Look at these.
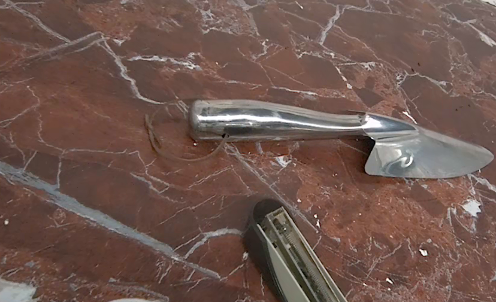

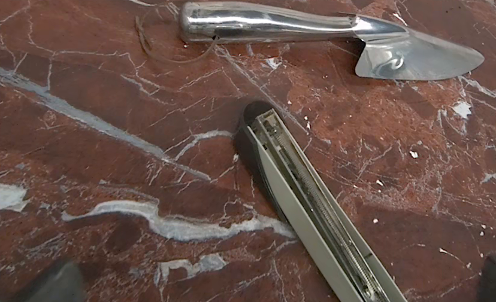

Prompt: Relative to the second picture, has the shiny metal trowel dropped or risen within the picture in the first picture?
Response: dropped

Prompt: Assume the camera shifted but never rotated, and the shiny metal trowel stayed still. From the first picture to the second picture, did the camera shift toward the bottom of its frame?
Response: yes

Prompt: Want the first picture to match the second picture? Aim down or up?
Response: down

